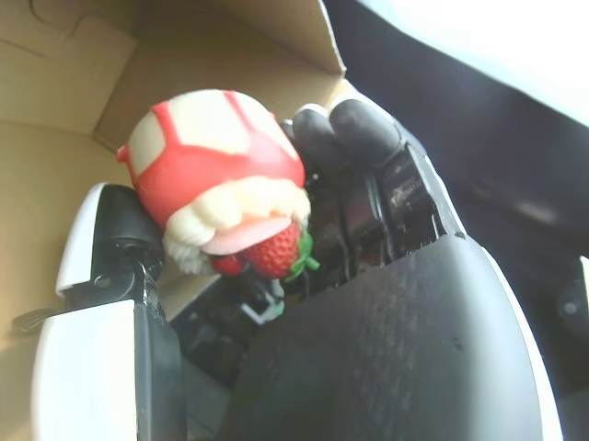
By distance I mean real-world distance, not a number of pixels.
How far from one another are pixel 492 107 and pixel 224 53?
30.7 centimetres

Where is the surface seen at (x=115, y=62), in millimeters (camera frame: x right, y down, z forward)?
(-155, -135, 233)

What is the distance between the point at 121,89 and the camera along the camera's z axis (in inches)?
9.55

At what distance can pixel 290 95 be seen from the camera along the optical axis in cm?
21.2

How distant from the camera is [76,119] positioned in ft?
0.775

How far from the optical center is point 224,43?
0.220 metres

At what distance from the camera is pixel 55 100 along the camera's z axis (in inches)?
8.48

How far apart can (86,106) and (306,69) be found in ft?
0.580

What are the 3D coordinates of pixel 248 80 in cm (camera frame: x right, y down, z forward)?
(-4.8, -11.1, 21.8)

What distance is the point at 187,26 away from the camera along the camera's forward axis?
8.90 inches

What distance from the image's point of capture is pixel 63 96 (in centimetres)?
21.8

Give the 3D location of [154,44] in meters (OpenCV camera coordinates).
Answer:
(-0.125, -0.148, 0.233)

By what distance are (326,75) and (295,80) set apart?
21 millimetres

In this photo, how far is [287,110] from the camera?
21.3 cm

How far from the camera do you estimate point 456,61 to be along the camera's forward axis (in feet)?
1.128
